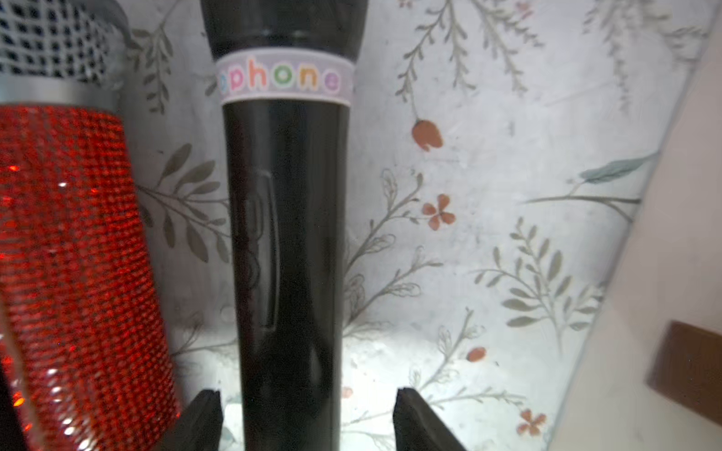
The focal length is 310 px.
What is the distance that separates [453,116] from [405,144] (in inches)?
0.74

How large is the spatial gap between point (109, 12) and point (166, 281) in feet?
0.259

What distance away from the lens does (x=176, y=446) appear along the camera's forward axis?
0.063 meters

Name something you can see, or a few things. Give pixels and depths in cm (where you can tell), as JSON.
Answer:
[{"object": "red glitter microphone", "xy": [53, 292], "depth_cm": 6.3}, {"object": "black microphone", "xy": [286, 243]}]

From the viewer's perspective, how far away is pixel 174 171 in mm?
100

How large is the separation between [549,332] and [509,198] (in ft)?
0.172

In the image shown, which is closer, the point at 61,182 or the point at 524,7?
the point at 61,182

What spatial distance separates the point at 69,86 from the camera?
0.212 ft

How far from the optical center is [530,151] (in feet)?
0.393

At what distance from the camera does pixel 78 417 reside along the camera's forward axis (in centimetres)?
6.8

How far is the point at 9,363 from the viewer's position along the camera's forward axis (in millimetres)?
62

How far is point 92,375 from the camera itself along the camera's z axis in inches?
2.72

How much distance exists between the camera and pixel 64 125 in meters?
0.064

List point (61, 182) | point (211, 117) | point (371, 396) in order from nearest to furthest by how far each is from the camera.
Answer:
point (61, 182)
point (211, 117)
point (371, 396)

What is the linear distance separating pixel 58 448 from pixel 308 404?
0.065 metres

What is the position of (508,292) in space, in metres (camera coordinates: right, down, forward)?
(0.054, 0.024, 0.126)

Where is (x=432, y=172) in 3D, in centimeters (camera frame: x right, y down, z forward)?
(2.4, -1.8, 11.6)

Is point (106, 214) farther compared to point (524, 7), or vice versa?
point (524, 7)
